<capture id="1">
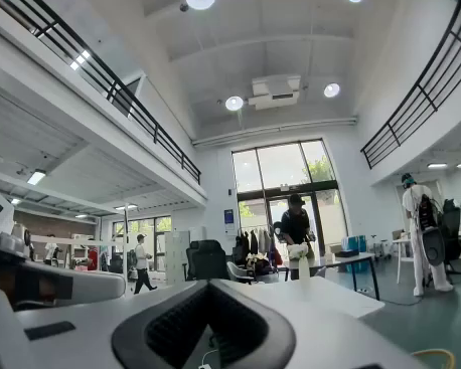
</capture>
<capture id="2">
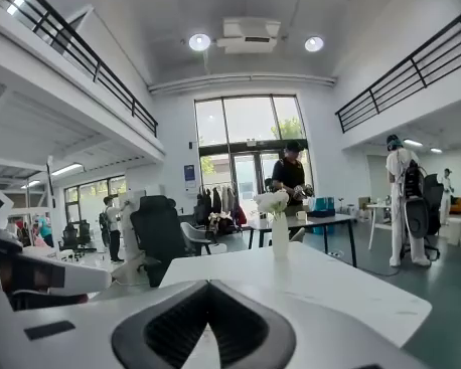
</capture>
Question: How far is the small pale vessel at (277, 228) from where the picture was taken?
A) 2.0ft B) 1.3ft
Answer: A

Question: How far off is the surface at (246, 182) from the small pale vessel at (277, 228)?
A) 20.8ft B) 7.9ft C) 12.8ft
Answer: C

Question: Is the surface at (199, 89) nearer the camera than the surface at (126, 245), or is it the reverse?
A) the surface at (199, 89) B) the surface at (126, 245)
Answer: B

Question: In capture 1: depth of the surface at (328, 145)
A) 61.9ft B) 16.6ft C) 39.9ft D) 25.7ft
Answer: B

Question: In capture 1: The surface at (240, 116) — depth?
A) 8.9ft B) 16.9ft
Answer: B

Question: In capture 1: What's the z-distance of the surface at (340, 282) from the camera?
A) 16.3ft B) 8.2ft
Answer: B

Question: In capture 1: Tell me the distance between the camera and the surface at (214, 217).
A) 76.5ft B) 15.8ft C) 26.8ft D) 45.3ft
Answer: B

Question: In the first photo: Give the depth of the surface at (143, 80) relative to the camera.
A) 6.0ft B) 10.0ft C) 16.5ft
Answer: B

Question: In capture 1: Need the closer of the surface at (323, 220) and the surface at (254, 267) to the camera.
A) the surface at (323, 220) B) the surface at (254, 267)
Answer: B

